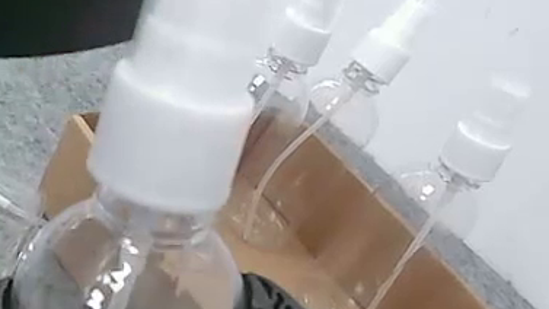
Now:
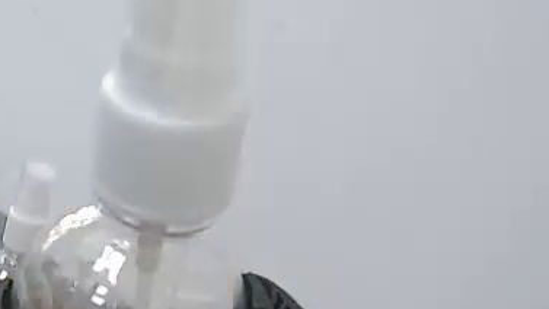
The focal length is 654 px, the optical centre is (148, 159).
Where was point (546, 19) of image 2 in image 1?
out of view
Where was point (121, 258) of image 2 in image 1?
moved
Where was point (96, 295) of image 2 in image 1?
moved
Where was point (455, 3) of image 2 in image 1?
out of view
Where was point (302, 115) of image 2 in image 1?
out of view
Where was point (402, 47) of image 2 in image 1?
out of view
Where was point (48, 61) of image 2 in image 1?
out of view
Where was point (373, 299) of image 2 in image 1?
out of view
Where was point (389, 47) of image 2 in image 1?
out of view
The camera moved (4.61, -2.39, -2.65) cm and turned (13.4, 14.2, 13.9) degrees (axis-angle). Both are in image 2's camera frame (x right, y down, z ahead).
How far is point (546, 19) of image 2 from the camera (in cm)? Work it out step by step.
In image 1: out of view, so can't triangulate
Depth ≈ 40.9 cm
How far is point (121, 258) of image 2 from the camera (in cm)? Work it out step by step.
In image 1: it moved, so can't triangulate
Depth ≈ 11.1 cm
